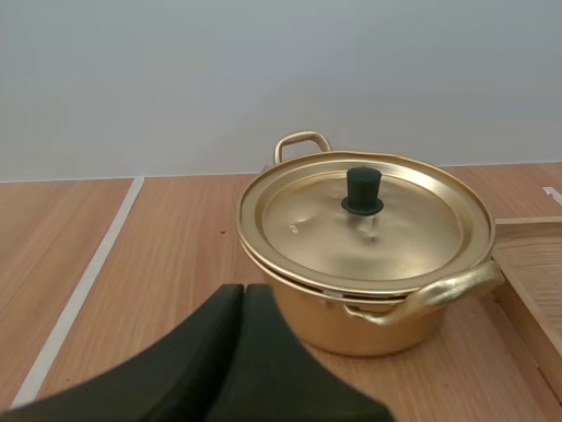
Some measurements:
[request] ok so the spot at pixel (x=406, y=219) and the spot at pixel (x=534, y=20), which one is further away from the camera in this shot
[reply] The spot at pixel (x=534, y=20).
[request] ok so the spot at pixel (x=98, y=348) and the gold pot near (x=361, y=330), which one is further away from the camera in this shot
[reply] The spot at pixel (x=98, y=348).
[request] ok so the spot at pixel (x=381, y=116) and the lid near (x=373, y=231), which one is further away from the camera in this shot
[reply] The spot at pixel (x=381, y=116).
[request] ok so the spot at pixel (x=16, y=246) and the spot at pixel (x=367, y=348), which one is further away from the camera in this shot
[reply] The spot at pixel (x=16, y=246).
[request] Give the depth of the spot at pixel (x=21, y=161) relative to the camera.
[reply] 48.1 cm.
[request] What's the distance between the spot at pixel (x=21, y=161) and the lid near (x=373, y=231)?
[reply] 41.8 cm.
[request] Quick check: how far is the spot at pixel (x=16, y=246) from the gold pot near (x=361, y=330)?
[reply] 32.1 cm.
